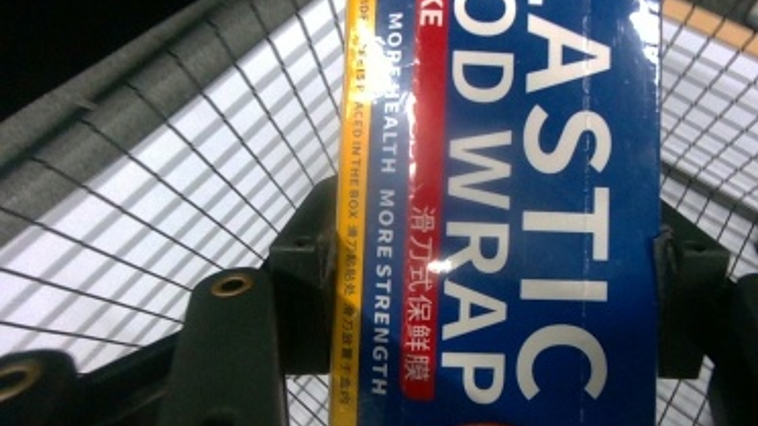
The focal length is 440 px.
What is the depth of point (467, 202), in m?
0.06
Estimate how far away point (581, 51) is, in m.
0.06
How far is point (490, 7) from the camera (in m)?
0.06
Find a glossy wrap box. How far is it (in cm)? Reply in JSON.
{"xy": [496, 331], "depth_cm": 6.3}
